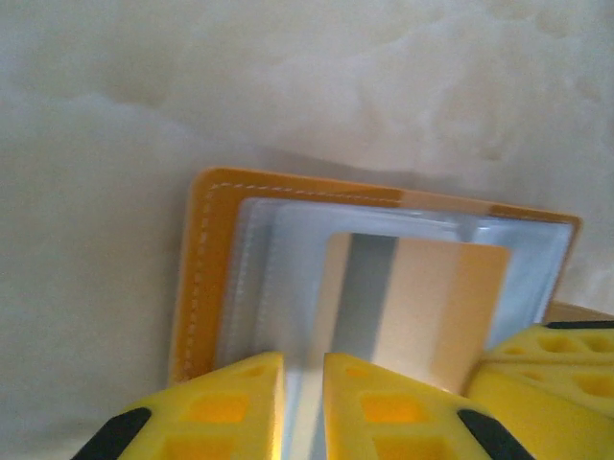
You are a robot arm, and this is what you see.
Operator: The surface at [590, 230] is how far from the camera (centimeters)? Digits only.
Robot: 18
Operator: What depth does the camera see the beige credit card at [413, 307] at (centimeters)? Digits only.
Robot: 11
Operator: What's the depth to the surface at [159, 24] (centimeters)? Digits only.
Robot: 7
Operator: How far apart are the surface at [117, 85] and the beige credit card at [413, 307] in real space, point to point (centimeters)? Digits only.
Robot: 10
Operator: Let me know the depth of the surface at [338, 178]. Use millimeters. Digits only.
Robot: 98
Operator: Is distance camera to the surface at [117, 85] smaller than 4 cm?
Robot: no
